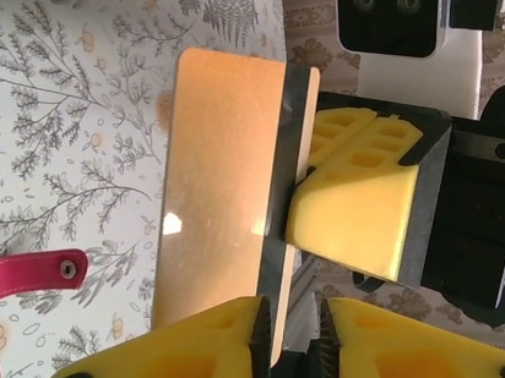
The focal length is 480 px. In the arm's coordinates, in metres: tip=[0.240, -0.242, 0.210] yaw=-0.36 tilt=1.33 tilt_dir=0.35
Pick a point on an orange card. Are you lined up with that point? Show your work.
Orange card: pixel (222, 204)
Where the gripper would land if lowered vertically: (183, 314)
Error right in the image ~ 0.000 m
Error up in the image ~ 0.022 m
Image right, in the arm's axes = (cos(yaw), sin(yaw)) = (cos(-0.36), sin(-0.36)) = (0.936, -0.352)
Image up, in the arm's axes = (-sin(yaw), cos(yaw)) = (0.352, 0.936)
Move = error right * image right + error up * image up = 0.000 * (0.936, -0.352) + 0.022 * (0.352, 0.936) = (0.008, 0.021) m
Goal = tip + move = (0.240, -0.242) + (0.008, 0.021) = (0.248, -0.221) m
Length of the move = sqrt(0.008**2 + 0.021**2) = 0.022 m
Lined up (within 0.02 m)? 0.022 >= 0.02, so no
